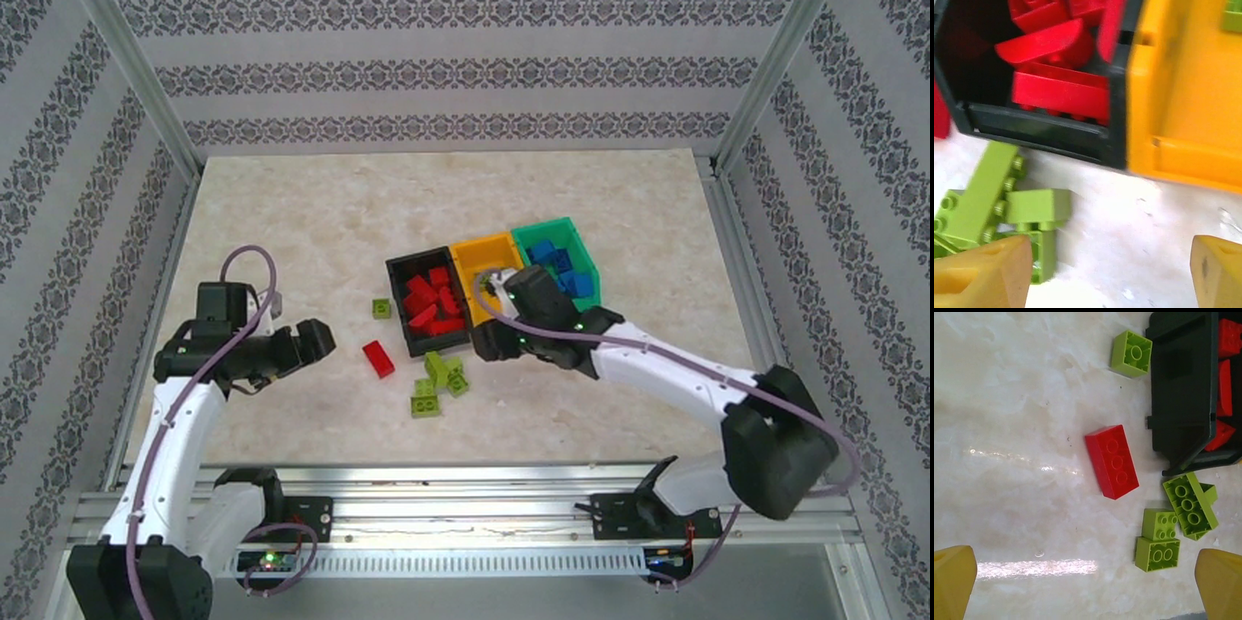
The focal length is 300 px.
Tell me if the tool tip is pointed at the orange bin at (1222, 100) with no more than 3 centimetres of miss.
No
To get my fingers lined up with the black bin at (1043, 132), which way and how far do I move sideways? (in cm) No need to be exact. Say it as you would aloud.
Left by four centimetres
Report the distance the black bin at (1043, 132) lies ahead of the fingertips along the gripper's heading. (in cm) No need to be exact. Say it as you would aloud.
Ten centimetres
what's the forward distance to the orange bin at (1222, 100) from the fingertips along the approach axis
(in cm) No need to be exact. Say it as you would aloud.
Twelve centimetres
